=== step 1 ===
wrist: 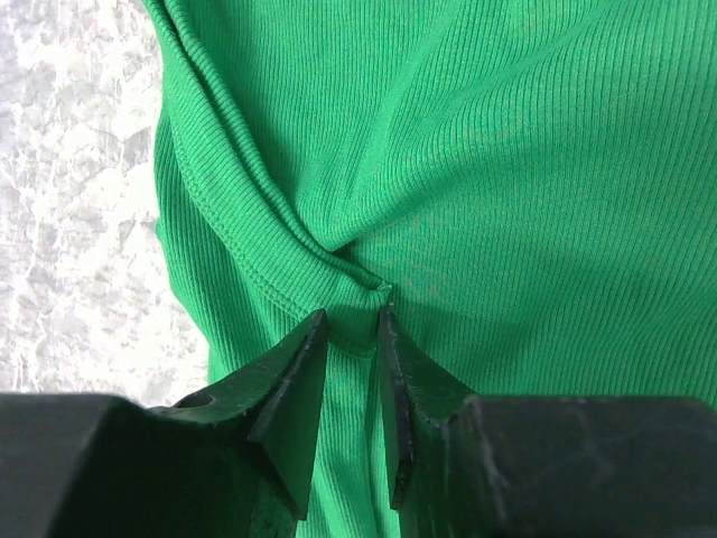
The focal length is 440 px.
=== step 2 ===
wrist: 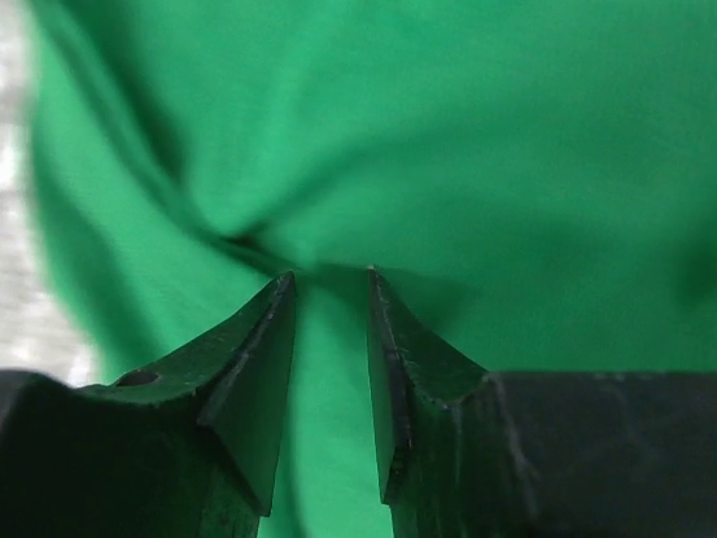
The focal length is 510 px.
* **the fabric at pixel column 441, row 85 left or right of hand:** right
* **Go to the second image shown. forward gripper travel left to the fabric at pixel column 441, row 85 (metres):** 0.033
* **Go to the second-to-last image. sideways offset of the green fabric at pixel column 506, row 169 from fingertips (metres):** right: 0.040
